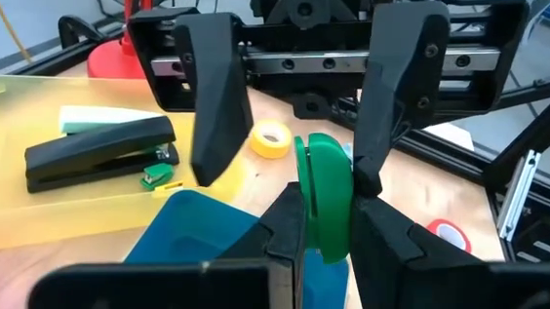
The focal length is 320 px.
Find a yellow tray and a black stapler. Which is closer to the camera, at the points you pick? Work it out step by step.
Yellow tray: pixel (101, 207), depth ≈ 28.4 cm
Black stapler: pixel (108, 151), depth ≈ 34.0 cm
Comparison: 28.4 < 34.0
Closer: yellow tray
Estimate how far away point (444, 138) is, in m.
0.622
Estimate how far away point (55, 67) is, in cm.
45.8
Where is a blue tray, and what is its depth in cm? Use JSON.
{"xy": [197, 226], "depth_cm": 33.3}
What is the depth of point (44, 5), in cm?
215.9
